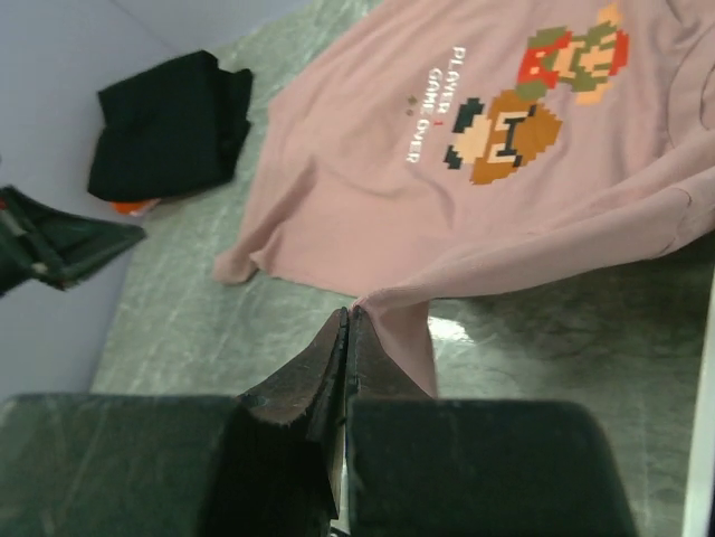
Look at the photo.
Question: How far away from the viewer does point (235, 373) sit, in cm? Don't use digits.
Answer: fifty-four centimetres

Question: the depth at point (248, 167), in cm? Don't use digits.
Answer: sixty-five centimetres

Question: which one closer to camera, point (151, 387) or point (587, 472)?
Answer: point (587, 472)

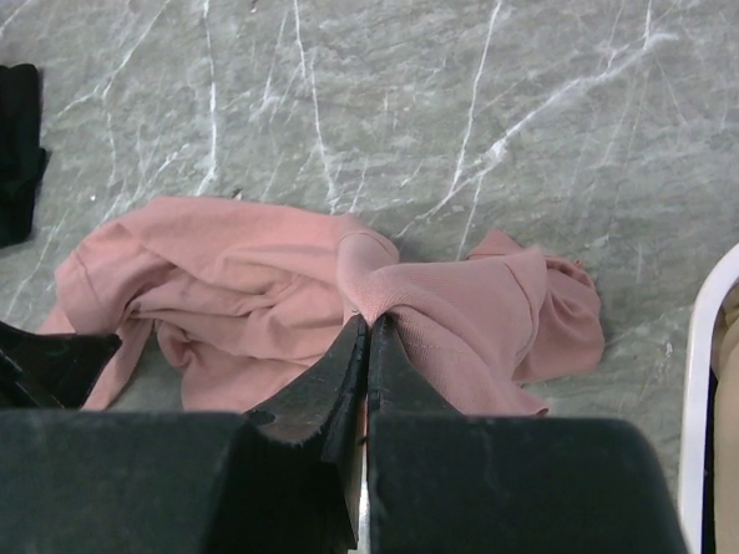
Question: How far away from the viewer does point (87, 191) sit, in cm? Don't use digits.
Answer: fifty-one centimetres

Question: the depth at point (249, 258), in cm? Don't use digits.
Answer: forty centimetres

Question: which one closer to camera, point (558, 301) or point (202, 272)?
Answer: point (558, 301)

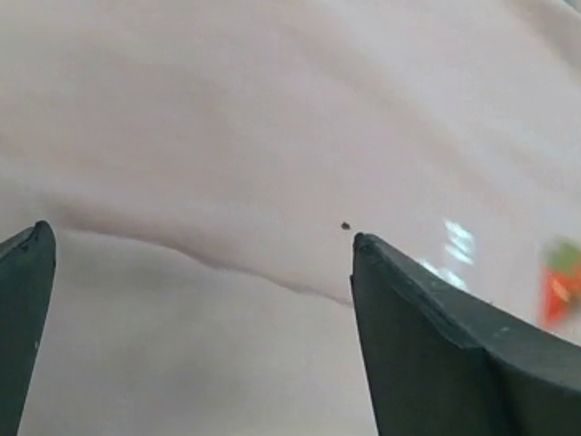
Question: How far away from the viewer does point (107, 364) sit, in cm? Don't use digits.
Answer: twenty-six centimetres

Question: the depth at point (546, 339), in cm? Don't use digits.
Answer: nine centimetres

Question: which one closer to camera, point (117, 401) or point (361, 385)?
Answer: point (117, 401)

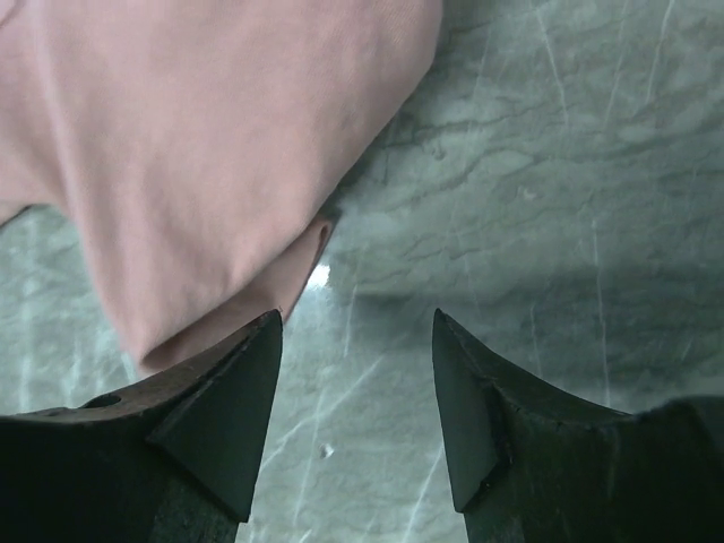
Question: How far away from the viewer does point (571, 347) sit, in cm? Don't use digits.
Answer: sixteen centimetres

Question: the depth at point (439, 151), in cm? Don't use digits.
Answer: fifteen centimetres

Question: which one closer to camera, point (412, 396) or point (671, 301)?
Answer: point (671, 301)

